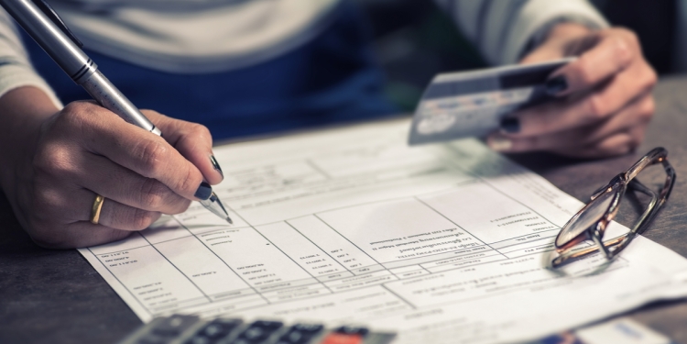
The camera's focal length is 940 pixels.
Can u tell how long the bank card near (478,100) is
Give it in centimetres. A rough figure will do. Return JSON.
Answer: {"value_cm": 9}
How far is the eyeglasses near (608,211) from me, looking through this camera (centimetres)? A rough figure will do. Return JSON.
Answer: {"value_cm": 41}
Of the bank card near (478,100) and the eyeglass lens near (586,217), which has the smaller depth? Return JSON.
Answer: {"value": "eyeglass lens"}
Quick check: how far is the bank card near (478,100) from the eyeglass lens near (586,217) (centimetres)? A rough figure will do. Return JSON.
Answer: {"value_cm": 10}
